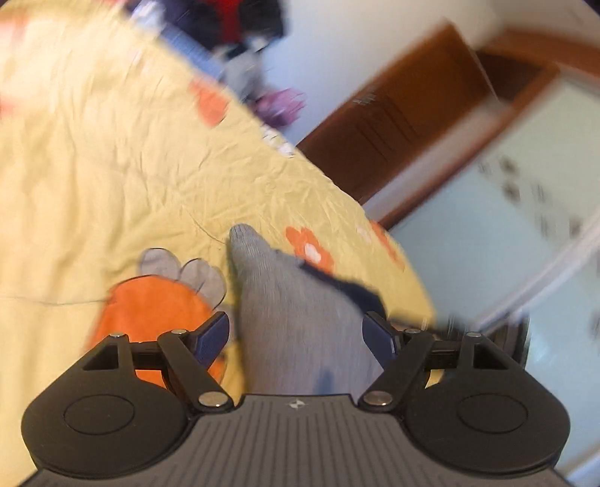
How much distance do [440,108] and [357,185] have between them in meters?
1.133

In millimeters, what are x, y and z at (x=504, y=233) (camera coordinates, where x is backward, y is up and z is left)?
(-976, 68, -911)

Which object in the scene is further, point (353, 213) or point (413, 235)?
point (413, 235)

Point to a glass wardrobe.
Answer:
[506, 224]

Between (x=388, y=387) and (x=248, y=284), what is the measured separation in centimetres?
16.1

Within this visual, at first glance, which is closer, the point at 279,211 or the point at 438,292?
the point at 279,211

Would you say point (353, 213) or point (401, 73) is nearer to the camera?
point (353, 213)

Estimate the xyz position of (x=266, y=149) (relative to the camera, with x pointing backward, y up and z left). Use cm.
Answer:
(-49.8, 18.6, 5.5)

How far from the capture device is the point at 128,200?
0.198 meters

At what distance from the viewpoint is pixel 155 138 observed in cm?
27.3

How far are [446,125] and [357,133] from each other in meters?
0.941

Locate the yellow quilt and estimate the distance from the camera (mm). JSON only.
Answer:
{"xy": [112, 169], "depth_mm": 200}

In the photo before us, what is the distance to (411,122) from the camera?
2.204 meters

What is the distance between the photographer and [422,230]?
1.381 metres

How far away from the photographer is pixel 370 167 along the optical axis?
249.6 centimetres

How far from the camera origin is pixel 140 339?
0.467 feet

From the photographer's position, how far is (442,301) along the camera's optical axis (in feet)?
3.533

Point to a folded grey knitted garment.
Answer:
(288, 299)

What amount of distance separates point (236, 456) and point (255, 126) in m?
0.577

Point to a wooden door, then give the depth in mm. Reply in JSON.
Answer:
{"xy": [404, 123], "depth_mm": 2202}

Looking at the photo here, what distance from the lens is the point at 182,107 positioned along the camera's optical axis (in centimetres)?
35.4
